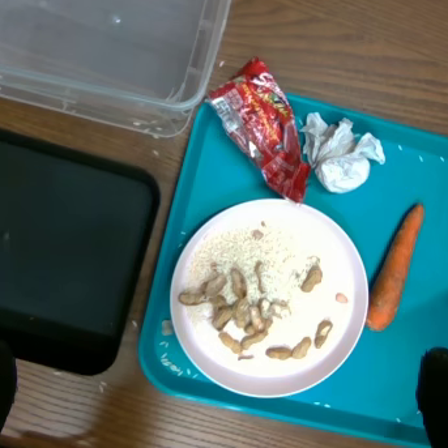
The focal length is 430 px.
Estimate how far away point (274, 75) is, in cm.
41.4
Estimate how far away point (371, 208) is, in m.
0.420
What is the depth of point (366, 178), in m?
0.396
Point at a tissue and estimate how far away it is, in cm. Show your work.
Location: (340, 156)
Endpoints: (307, 119), (366, 178)
Size in pixels = √((366 - 307)² + (178 - 119)²) = 83 px
Actual size ≈ 7.8 cm
Depth = focal length · actual size / size in pixels = 430 · 7.8 / 83 = 40.4 cm
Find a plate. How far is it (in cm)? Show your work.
Location: (252, 382)
Endpoints: (171, 298), (367, 298)
Size in pixels = 367 - 171 = 196 px
Actual size ≈ 18.5 cm
Depth = focal length · actual size / size in pixels = 430 · 18.5 / 196 = 40.6 cm
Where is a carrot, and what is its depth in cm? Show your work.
Location: (387, 293)
Endpoints: (374, 330), (416, 205)
Size in pixels = √((416 - 374)² + (330 - 205)²) = 132 px
Actual size ≈ 12.9 cm
Depth = focal length · actual size / size in pixels = 430 · 12.9 / 132 = 42.0 cm
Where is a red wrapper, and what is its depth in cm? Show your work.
Location: (250, 103)
Endpoints: (233, 78), (305, 191)
Size in pixels = √((305 - 233)² + (191 - 78)²) = 134 px
Actual size ≈ 12.1 cm
Depth = focal length · actual size / size in pixels = 430 · 12.1 / 134 = 38.8 cm
